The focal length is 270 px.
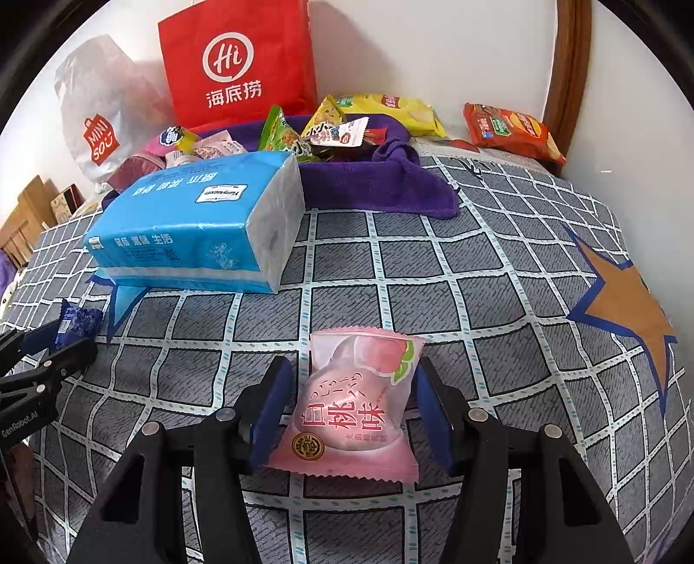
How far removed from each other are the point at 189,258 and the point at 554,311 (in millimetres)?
220

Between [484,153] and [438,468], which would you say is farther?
[484,153]

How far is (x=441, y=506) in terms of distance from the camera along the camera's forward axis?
0.245ft

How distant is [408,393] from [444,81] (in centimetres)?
50.7

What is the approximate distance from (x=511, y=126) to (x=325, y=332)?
1.505 feet

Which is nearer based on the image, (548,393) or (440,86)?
(548,393)

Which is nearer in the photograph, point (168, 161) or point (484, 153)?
point (168, 161)

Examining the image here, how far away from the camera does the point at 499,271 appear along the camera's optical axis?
15.4 centimetres

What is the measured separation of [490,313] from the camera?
0.447ft

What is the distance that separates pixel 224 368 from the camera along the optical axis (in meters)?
0.12

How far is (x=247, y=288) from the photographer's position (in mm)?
147

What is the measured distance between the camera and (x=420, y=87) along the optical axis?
1.177ft

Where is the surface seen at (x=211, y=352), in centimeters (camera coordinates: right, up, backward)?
(-7.5, -3.0, -12.6)

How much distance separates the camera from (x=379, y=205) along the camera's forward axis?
200 mm

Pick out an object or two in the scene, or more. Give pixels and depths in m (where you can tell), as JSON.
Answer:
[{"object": "orange star", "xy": [629, 308]}, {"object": "purple towel", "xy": [391, 191], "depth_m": 0.191}, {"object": "pink peach-flavoured snack packet", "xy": [354, 408], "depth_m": 0.089}]

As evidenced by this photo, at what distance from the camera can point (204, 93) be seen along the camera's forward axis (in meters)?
0.27

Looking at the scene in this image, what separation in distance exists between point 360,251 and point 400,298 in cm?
4.5

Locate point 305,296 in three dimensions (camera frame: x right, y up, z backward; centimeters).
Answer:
(-2.6, -0.1, -14.9)
